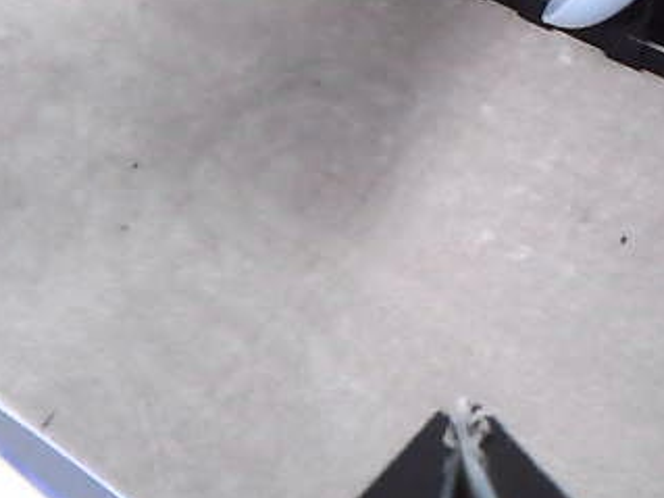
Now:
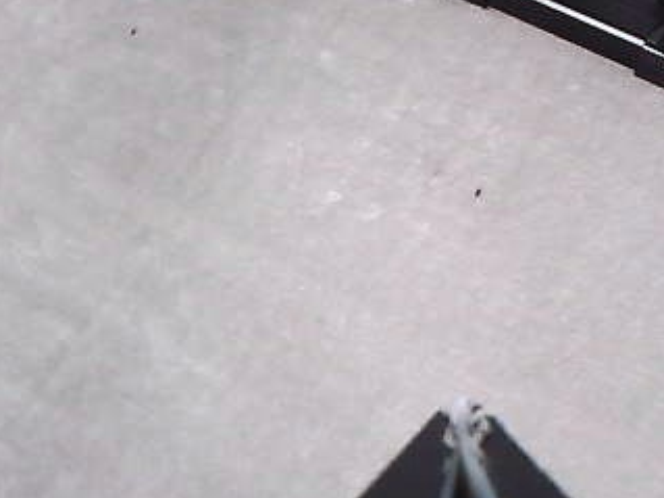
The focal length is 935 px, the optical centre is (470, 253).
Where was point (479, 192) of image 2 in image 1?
[625, 240]
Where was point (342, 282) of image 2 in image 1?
[490, 316]
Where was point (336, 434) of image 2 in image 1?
hidden
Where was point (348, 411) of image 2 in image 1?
hidden
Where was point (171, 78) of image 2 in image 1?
[347, 124]
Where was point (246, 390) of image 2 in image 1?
[395, 410]
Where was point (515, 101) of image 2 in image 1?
[663, 156]
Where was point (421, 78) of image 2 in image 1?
[574, 132]
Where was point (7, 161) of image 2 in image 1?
[199, 191]
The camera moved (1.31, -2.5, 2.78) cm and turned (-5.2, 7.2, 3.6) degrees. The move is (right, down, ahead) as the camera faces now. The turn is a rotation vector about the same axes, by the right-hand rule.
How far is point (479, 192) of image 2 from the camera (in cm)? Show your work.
In image 1: (625, 240)
Lens distortion: small
Without the rotation = (625, 240) rotated by (5.2, -7.2, -3.6) degrees = (503, 149)
Disparity in y = 149 - 192 = -43 px
Pixels from centre = 149 - 253 = -104 px
Depth = (focal length × move down - pixels from centre × move ahead) / disparity = (935 × (-2.5) - (-104) × 2.78) / (-43) = (-2337.5 - (-289.12)) / (-43) = -2048.38 / (-43) = 47.6 cm
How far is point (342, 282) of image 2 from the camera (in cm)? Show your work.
In image 1: (490, 316)
Lens distortion: small
Without the rotation = (490, 316) rotated by (5.2, -7.2, -3.6) degrees = (373, 233)
Disparity in y = 233 - 282 = -49 px
Pixels from centre = 233 - 253 = -20 px
Depth = (focal length × move down - pixels from centre × move ahead) / disparity = (935 × (-2.5) - (-20) × 2.78) / (-49) = (-2337.5 - (-55.6)) / (-49) = -2281.9 / (-49) = 46.6 cm
